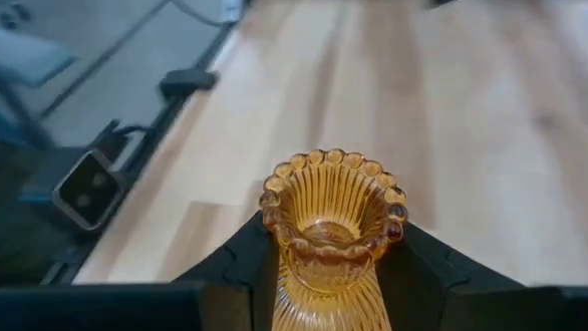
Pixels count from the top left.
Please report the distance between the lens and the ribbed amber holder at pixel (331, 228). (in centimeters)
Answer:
10.5 centimeters
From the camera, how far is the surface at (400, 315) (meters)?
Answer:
0.079 meters
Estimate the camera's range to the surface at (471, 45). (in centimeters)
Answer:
35.4 centimeters
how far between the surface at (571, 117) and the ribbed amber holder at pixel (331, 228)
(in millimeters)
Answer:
278 millimeters
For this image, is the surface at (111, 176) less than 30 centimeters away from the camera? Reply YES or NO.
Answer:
YES
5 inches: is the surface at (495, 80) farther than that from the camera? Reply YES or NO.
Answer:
YES
